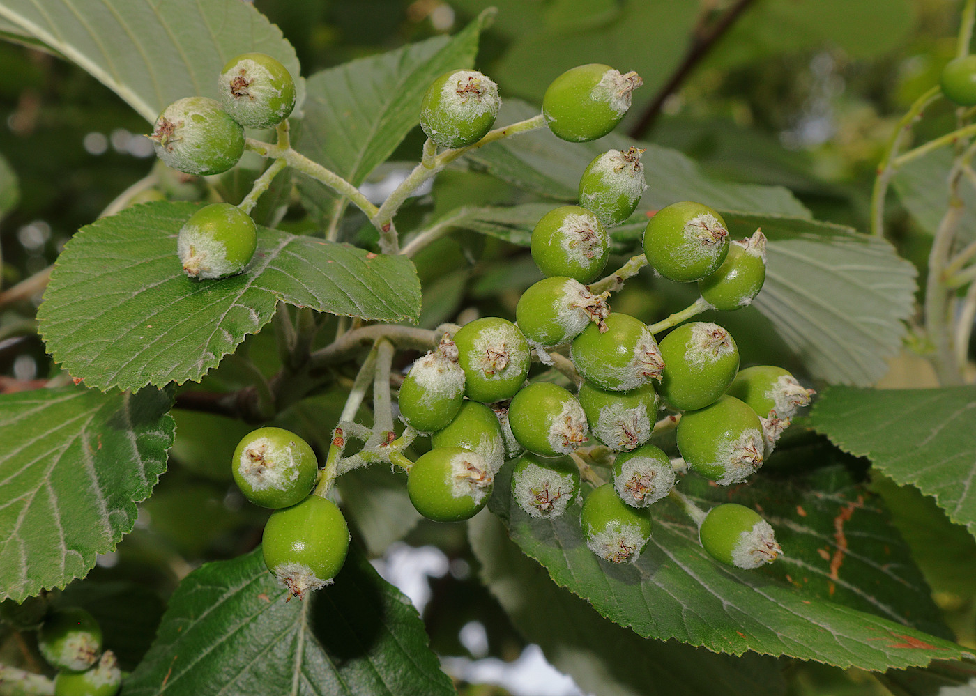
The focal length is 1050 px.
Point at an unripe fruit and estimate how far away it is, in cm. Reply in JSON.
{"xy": [305, 544], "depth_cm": 12.6}
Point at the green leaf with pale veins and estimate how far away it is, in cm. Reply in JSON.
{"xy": [187, 317], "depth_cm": 14.1}
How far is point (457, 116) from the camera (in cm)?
13.9
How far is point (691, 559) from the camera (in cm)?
15.9
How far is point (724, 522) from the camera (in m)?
0.14
